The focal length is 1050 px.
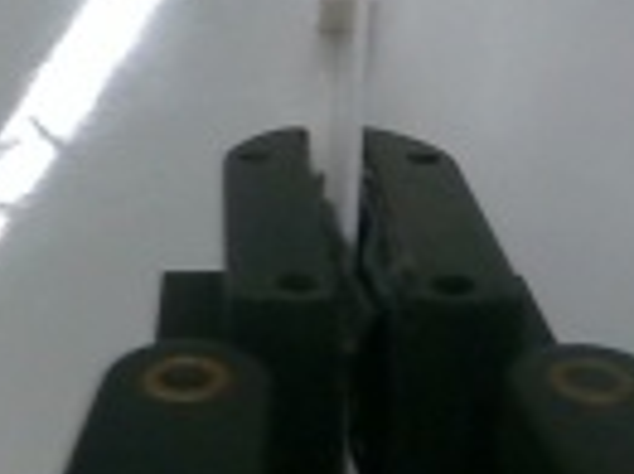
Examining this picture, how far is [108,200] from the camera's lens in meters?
0.114

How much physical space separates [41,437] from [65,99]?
38mm

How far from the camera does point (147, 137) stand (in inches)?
4.53

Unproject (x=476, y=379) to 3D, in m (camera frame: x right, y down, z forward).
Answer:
(0.012, 0.011, 0.081)

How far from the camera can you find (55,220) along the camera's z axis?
0.375ft

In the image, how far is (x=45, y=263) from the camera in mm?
114

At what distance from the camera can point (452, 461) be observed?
0.270 ft

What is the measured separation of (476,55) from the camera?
11.7cm

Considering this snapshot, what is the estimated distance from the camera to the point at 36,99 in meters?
0.115

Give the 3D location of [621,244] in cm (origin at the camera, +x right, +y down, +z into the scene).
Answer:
(3.3, 0.1, 11.7)

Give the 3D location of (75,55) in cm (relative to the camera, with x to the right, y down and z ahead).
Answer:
(-2.7, -2.0, 11.5)

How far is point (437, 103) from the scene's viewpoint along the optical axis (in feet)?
0.382

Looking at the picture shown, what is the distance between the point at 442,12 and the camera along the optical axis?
11.7cm
